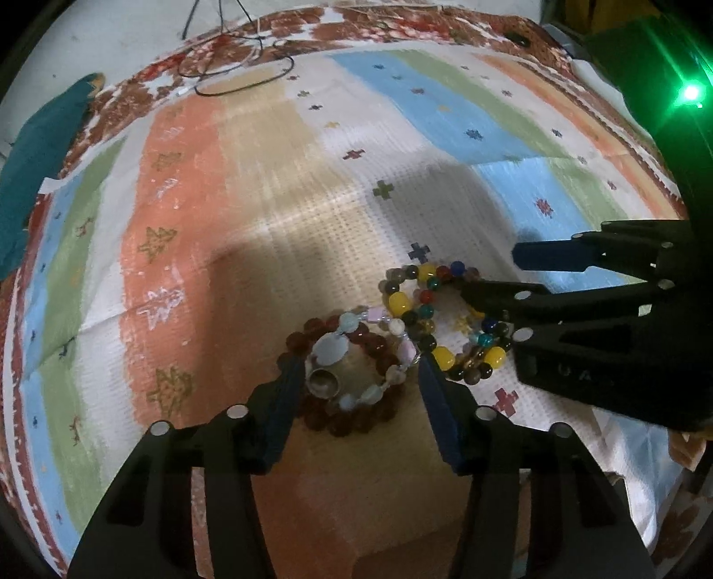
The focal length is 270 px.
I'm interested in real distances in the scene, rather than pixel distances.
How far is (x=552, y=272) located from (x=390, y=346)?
0.468 feet

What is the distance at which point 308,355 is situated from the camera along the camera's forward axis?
15.3cm

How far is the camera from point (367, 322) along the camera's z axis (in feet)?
0.527

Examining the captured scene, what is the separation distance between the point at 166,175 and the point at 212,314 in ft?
0.626

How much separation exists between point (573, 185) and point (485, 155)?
4.72 inches

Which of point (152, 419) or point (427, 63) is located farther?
point (427, 63)

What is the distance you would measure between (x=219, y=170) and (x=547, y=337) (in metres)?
0.279

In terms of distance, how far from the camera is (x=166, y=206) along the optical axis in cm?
20.3

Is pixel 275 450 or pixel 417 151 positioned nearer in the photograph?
pixel 275 450

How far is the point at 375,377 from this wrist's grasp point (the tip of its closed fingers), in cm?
2.6

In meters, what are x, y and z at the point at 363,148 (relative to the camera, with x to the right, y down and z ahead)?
(0.002, -0.133, 0.227)

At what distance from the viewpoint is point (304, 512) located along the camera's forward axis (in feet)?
0.373

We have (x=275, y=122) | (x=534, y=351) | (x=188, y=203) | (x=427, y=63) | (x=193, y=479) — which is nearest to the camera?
(x=534, y=351)

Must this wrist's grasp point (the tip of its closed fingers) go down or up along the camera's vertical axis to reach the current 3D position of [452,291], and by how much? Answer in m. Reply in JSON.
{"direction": "up", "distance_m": 0.036}

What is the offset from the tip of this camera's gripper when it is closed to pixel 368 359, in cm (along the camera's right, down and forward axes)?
(0.4, 0.3, 2.5)

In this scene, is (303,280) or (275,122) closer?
(303,280)

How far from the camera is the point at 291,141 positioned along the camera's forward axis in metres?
0.234

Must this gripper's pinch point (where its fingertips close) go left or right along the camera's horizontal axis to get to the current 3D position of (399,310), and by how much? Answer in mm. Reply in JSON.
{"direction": "right", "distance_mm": 23}

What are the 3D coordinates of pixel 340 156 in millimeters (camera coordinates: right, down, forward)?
(-19, -121, 221)

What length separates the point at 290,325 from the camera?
6.41 inches

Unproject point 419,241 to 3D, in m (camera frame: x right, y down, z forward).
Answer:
(0.041, -0.037, 0.187)

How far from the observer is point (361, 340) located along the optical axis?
0.158m

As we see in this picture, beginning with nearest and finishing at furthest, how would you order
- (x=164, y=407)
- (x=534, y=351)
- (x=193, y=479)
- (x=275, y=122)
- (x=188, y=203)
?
1. (x=534, y=351)
2. (x=193, y=479)
3. (x=164, y=407)
4. (x=188, y=203)
5. (x=275, y=122)

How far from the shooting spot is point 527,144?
9.70 inches

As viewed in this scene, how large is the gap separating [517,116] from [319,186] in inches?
12.40

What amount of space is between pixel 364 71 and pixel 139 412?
48.7cm

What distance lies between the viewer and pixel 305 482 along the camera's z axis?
0.123 meters
